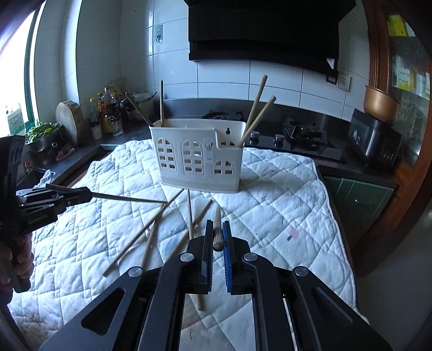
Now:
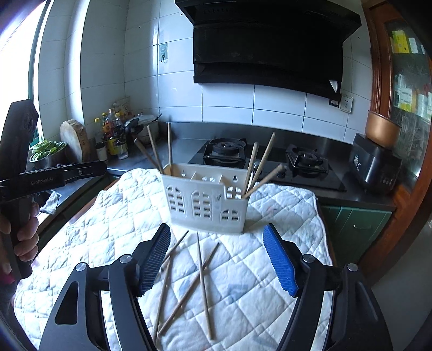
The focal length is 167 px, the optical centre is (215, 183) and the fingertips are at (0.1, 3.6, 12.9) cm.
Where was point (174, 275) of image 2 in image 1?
[160, 234]
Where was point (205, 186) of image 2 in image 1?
[196, 133]
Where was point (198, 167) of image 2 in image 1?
[189, 121]
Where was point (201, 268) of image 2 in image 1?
[191, 225]
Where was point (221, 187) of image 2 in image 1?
[212, 133]
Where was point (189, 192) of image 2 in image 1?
[179, 142]
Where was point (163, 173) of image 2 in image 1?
[153, 126]
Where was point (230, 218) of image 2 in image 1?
[223, 171]
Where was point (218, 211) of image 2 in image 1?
[210, 163]
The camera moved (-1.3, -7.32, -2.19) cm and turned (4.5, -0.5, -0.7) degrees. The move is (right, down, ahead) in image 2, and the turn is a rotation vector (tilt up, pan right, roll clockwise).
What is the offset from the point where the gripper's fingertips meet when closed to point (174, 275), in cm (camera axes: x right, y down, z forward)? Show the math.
Same point in image 1: (160, 234)
Lens distortion: too large to triangulate
Depth ≈ 28.6 cm
Right of the camera ≈ -8.1 cm
Down from the camera ≈ 18.1 cm
Offset = (right, down, depth) - fingertips = (-8.1, 18.1, 28.6) - (0.1, 3.6, 12.9) = (-8.2, 14.5, 15.7) cm
Between the fingers? no
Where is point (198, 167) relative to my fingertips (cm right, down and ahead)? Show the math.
Same point in image 1: (189, 121)
Lens distortion: too large to triangulate
Depth ≈ 37.6 cm
Right of the camera = (x - centre x) * depth / focal length = (198 - 215) * 37.6 / 167 = -3.8 cm
Down from the camera = (y - centre y) * depth / focal length = (167 - 183) * 37.6 / 167 = -3.6 cm
Offset = (right, down, depth) - fingertips = (-3.8, -3.6, 37.6) - (0.1, 3.6, 12.9) = (-3.9, -7.2, 24.7) cm
Between the fingers? no
